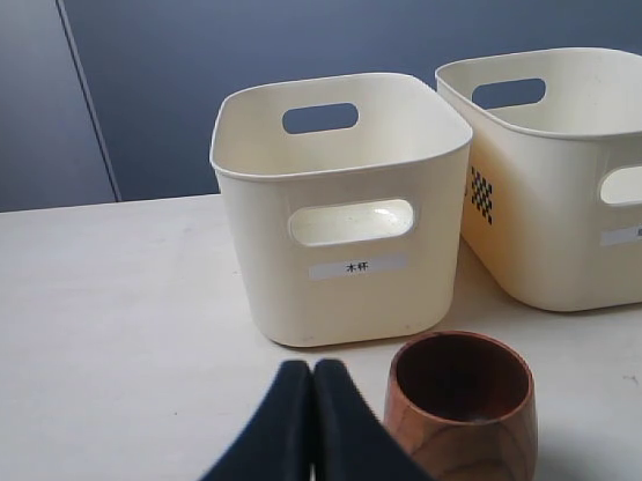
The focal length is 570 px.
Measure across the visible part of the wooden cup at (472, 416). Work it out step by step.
True size ~ 7.3 cm
Opposite edges: (386, 403), (537, 426)
Size in the image = sqrt((537 - 386)**2 + (426 - 403)**2) = 153 px
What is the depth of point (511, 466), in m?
0.275
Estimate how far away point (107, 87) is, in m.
0.984
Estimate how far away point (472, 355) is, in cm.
32.9
